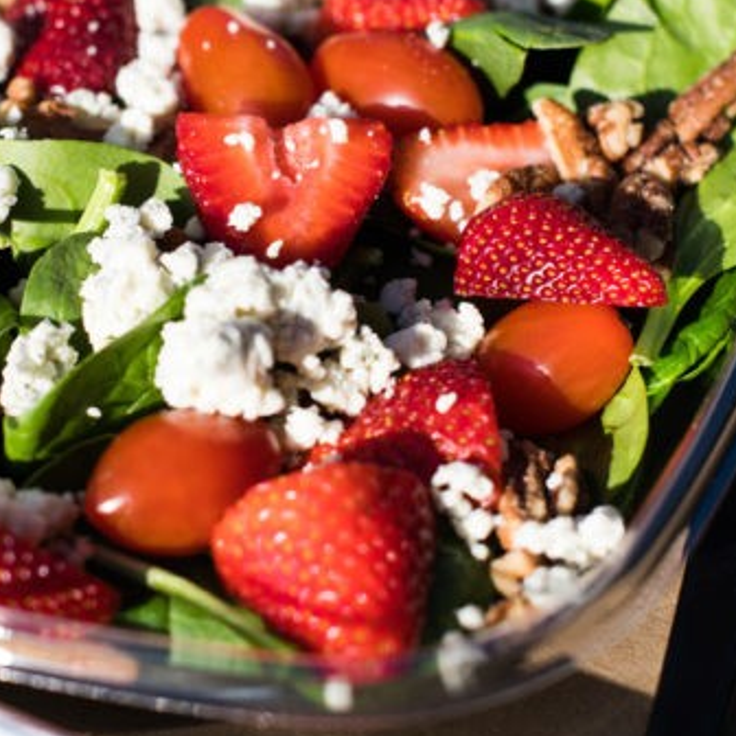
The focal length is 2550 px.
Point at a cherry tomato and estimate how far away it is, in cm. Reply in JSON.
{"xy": [176, 478], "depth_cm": 32.8}
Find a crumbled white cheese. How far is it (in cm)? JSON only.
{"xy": [5, 502], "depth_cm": 32.6}
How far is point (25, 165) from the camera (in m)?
0.371
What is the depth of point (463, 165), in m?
0.379
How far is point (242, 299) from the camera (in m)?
0.332
